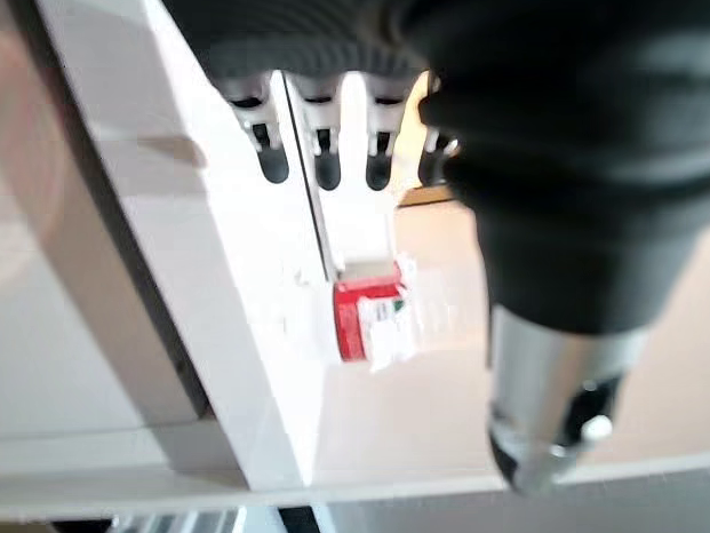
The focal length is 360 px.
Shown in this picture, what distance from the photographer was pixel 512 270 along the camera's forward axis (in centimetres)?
6.3

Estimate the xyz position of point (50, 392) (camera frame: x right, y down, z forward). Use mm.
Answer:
(-218, 91, 258)

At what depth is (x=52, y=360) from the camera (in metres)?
0.243

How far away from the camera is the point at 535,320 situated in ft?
0.211

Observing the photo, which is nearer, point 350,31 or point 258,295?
point 350,31

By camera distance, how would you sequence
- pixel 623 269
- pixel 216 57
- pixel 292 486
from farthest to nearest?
pixel 292 486, pixel 216 57, pixel 623 269

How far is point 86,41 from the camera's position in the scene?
0.135 metres

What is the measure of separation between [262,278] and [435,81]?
175 mm

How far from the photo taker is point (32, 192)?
186 mm

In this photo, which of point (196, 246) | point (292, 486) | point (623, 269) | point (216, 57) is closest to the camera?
point (623, 269)

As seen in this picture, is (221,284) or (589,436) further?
(221,284)

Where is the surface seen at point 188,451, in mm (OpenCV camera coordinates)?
(-135, 150, 286)

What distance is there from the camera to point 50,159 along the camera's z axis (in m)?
0.179

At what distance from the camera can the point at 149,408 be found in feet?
0.868

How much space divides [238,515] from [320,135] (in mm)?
402

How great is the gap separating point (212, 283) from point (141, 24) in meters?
0.106

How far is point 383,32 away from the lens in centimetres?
6.1

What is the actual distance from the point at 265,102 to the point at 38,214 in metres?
0.153

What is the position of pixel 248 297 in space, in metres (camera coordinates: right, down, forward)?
(-0.058, 0.017, 0.195)

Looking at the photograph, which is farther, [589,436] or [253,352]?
[253,352]

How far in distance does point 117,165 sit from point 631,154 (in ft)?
0.579

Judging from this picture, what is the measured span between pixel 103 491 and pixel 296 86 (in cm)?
35.9

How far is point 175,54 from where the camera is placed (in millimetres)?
144
